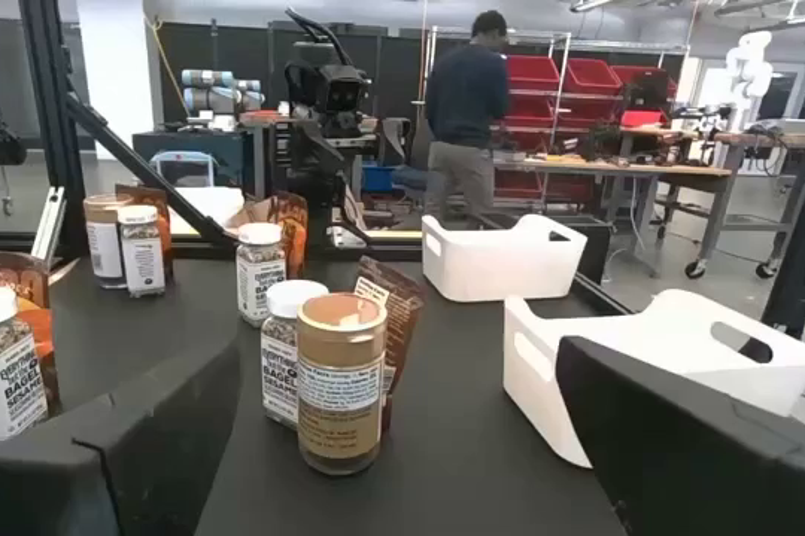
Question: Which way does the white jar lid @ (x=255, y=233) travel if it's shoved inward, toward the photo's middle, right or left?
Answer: right

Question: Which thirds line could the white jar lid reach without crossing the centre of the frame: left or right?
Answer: left

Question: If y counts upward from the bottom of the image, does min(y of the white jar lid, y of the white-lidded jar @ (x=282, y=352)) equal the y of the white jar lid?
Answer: no

